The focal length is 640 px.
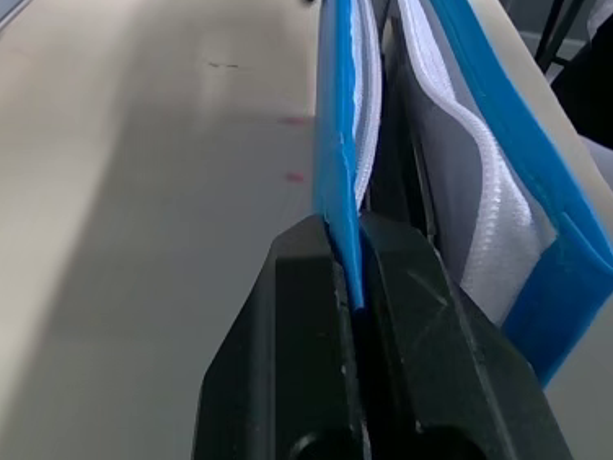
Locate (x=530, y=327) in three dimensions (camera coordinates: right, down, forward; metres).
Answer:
(0.031, 0.013, 0.093)

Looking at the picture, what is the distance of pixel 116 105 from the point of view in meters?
0.235

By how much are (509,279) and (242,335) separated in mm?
42

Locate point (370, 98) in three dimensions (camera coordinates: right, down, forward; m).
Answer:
(0.012, -0.024, 0.117)

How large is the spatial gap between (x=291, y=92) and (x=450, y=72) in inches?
5.65

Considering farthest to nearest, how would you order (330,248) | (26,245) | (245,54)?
1. (245,54)
2. (26,245)
3. (330,248)

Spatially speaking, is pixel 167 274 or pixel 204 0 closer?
pixel 167 274

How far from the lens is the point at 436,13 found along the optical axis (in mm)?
142

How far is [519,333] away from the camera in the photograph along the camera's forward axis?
0.308 ft

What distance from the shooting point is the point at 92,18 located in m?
0.284

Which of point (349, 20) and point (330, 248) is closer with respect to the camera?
point (330, 248)

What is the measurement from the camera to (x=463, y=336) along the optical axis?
0.067 meters

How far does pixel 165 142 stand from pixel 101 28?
0.305ft

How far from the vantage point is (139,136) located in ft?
0.731

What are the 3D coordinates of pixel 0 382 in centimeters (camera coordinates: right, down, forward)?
(-7.0, 3.5, 14.6)

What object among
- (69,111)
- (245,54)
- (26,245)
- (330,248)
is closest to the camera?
(330,248)

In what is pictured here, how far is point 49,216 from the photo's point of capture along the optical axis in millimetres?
187

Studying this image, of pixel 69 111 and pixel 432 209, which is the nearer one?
pixel 432 209

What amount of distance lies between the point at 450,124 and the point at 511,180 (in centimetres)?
1.8

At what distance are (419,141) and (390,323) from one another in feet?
0.191

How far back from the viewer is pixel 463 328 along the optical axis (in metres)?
0.068

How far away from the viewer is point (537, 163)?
0.097m

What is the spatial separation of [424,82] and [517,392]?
73 mm
